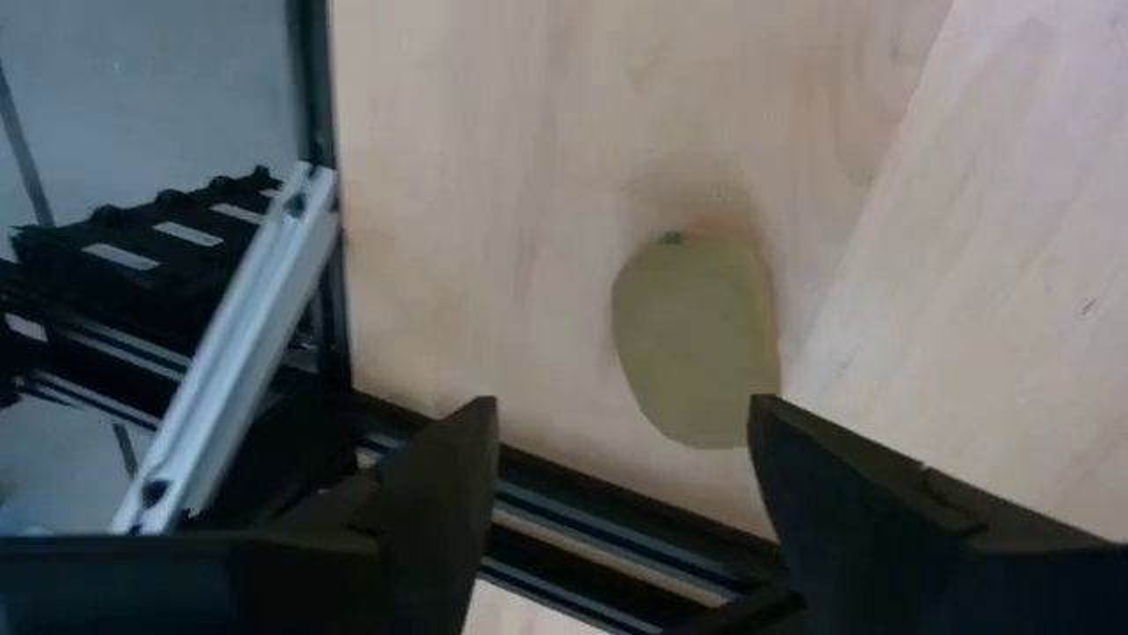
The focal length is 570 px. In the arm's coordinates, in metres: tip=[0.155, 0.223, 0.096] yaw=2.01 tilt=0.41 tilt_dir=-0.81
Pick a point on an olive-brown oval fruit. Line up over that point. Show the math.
Olive-brown oval fruit: at (695, 336)
Going straight down, the gripper lands at: (688, 292)
Error right in the picture ≈ 0.004 m
Error up in the picture ≈ -0.011 m
Picture right, in the arm's axes = (cos(yaw), sin(yaw)) = (cos(2.01), sin(2.01)) = (-0.425, 0.905)
Picture up, in the arm's axes = (-sin(yaw), cos(yaw)) = (-0.905, -0.425)
Move = error right × picture right + error up × picture up = 0.004 × (-0.425, 0.905) + (-0.011) × (-0.905, -0.425) = (0.008, 0.008) m
New position = tip + move = (0.155, 0.223) + (0.008, 0.008) = (0.163, 0.231) m
Distance to move = √(0.008² + 0.008²) = 0.011 m
Lined up already (within 0.02 m)? 0.011 < 0.02, so yes
